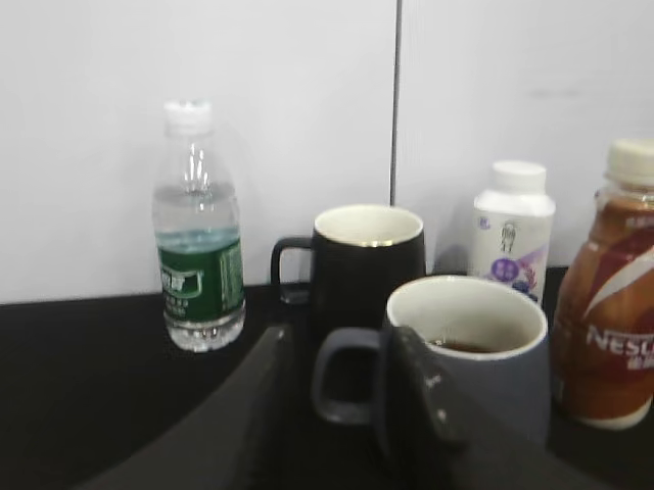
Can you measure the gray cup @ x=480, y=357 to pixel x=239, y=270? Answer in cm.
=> 20.3 centimeters
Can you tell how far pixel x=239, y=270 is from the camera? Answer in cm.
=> 37.4 centimeters
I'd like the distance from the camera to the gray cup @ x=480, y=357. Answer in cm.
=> 22.3 centimeters
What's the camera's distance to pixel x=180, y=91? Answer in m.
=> 0.404 meters
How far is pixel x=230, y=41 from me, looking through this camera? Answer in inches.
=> 15.6 inches
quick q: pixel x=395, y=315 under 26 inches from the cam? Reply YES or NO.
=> YES
